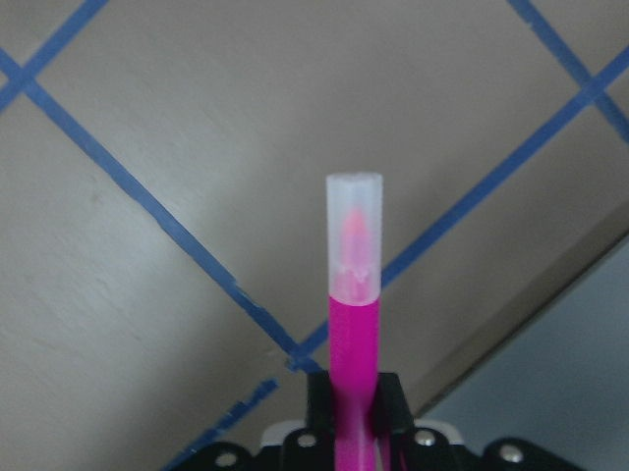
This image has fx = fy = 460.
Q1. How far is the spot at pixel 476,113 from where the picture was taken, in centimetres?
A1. The depth is 27.3 centimetres.

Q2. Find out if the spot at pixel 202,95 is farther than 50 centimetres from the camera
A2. No

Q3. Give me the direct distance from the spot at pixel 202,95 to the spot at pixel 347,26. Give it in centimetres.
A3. Around 9.4 centimetres.

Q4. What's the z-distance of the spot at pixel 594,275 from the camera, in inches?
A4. Close to 11.0 inches.

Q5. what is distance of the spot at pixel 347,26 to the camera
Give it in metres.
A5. It's about 0.265 metres away.

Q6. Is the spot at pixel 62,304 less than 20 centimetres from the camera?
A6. No

